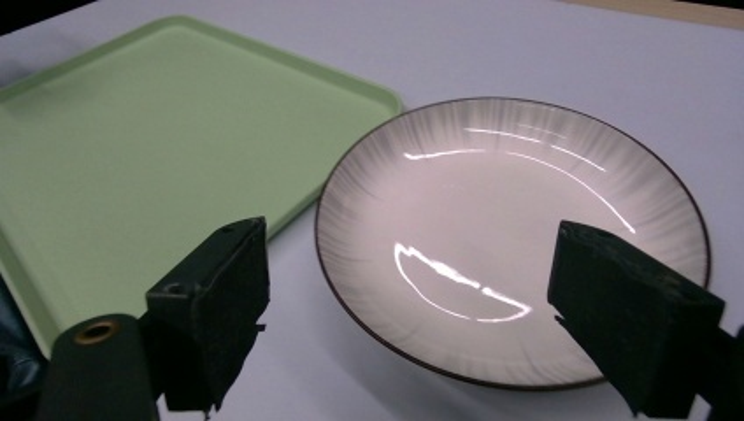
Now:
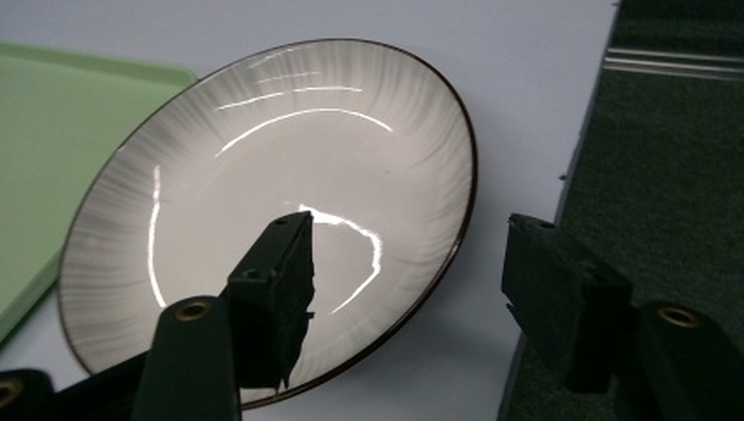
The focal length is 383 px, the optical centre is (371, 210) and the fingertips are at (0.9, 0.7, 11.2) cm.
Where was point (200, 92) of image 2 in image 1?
[421, 116]
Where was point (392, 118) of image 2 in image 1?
[596, 182]
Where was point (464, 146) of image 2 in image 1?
[690, 228]
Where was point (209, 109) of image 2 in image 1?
[423, 131]
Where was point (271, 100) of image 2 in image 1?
[474, 136]
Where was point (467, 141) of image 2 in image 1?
[697, 225]
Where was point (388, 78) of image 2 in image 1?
[598, 148]
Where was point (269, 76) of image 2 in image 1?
[480, 117]
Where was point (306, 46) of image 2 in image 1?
[523, 104]
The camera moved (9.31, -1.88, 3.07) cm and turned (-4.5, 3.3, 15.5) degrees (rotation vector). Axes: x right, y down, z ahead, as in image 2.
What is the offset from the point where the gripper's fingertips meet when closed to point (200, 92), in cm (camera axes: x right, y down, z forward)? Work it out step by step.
Same point in image 1: (421, 116)
Lens distortion: small
Without the rotation = (421, 116) rotated by (4.5, -3.3, -15.5) degrees = (368, 77)
Shift in x = 368 - 200 = 168 px
Pixels from centre = 368 - 371 = -3 px
Depth = (focal length * move right - pixels from centre * move ahead) / shift = (383 * 9.31 - (-3) * 3.07) / 168 = (3565.73 - (-9.21)) / 168 = 3574.94 / 168 = 21.3 cm
Right of the camera = (x - centre x) * depth / focal length = (200 - 371) * 21.3 / 383 = -9.5 cm
Down from the camera = (y - centre y) * depth / focal length = (92 - 210) * 21.3 / 383 = -6.6 cm
Offset = (right, down, depth) - fingertips = (-9.5, -6.6, 21.3) - (0.9, 0.7, 11.2) = (-10.4, -7.3, 10.1) cm
Is that point where the fingertips would close? no
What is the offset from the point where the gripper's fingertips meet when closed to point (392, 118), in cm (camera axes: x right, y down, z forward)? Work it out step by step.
Same point in image 1: (596, 182)
Lens distortion: small
Without the rotation = (596, 182) rotated by (4.5, -3.3, -15.5) degrees = (551, 98)
Shift in x = 551 - 392 = 159 px
Pixels from centre = 551 - 371 = 180 px
Depth = (focal length * move right - pixels from centre * move ahead) / shift = (383 * 9.31 - 180 * 3.07) / 159 = (3565.73 - 552.6) / 159 = 3013.13 / 159 = 19.0 cm
Right of the camera = (x - centre x) * depth / focal length = (392 - 371) * 19.0 / 383 = 1.0 cm
Down from the camera = (y - centre y) * depth / focal length = (118 - 210) * 19.0 / 383 = -4.6 cm
Offset = (right, down, depth) - fingertips = (1.0, -4.6, 19.0) - (0.9, 0.7, 11.2) = (0.1, -5.3, 7.8) cm
Is that point where the fingertips would close? no
